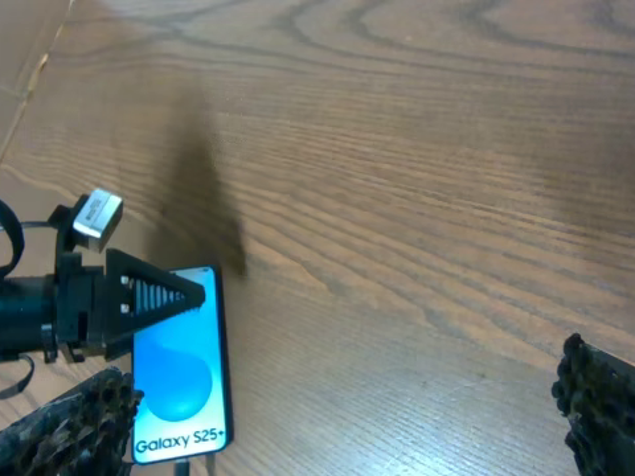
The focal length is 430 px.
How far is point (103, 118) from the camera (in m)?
0.577
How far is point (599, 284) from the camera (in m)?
0.252
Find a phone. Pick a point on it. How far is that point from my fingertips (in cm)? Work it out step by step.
Where the fingertips would meet: pixel (327, 393), depth ~ 9.5 cm
Phone: pixel (180, 365), depth ~ 35.0 cm
Forward = object depth - fingertip depth = 35.0 - 9.5 = 25.5 cm
Right of the fingertips ~ -12.0 cm
Down from the fingertips ~ 7.1 cm
Distance = sqrt(forward**2 + right**2 + down**2) = sqrt(25.5**2 + (-12.0)**2 + 7.1**2) = 29.1 cm
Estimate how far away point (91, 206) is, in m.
0.346
